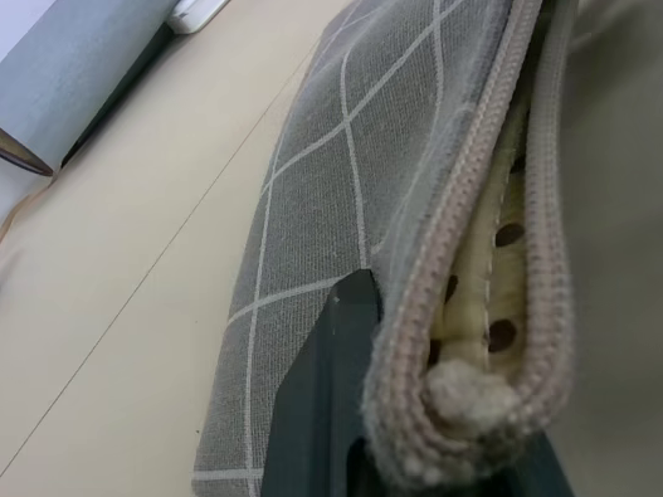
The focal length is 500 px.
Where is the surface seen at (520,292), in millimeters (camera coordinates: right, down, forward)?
(23, 5, 60)

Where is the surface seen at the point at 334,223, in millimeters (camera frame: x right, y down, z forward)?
(1, -6, 118)

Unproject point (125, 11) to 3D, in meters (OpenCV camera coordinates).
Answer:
(-0.219, -0.251, 0.534)

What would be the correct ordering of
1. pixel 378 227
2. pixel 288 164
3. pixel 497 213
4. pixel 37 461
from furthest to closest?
pixel 37 461 > pixel 288 164 > pixel 378 227 > pixel 497 213

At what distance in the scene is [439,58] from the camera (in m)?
0.102

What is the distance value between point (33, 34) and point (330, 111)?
0.545 metres

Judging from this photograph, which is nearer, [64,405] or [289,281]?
[289,281]

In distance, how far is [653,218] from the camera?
10.3 cm

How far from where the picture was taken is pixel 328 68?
0.146 m

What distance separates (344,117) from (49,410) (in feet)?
0.723

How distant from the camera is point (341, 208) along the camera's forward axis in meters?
0.118

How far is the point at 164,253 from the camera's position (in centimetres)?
27.8

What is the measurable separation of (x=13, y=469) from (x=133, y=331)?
83 millimetres

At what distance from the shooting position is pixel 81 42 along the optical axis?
1.716 ft

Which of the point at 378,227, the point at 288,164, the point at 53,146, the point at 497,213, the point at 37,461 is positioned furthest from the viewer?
the point at 53,146

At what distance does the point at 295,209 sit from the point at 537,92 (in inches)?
2.83

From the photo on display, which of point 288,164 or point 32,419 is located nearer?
point 288,164

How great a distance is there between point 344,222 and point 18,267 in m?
0.457

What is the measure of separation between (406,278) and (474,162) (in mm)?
18

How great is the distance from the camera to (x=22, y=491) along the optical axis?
21.8cm

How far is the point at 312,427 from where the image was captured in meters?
0.062

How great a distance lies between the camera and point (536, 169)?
65 millimetres

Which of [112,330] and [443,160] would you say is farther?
[112,330]
